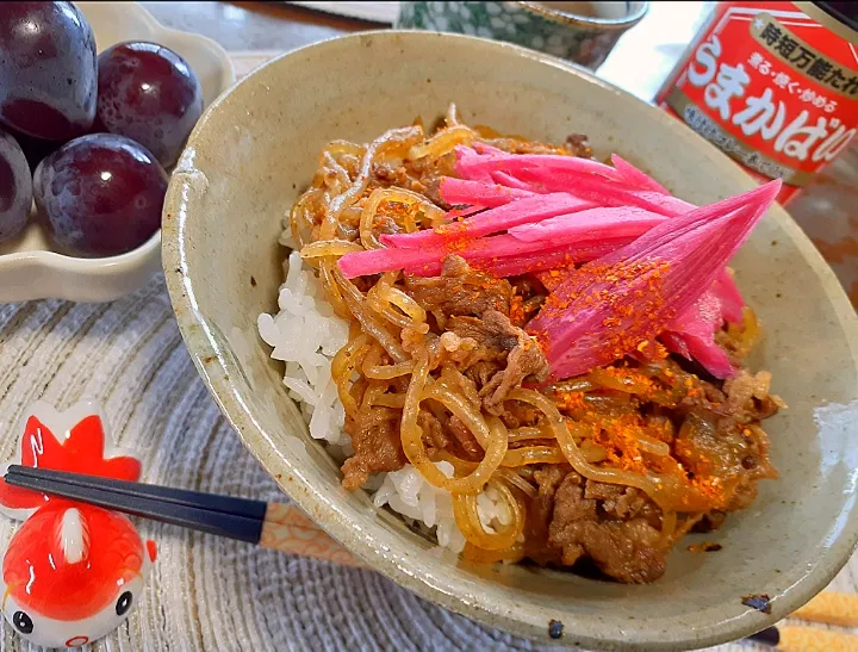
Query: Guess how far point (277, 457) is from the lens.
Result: Around 22.2 cm
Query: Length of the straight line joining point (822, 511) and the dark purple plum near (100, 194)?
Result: Around 22.8 cm
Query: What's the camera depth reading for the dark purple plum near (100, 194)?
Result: Around 28.0 cm
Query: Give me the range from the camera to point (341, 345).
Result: Around 27.1 cm
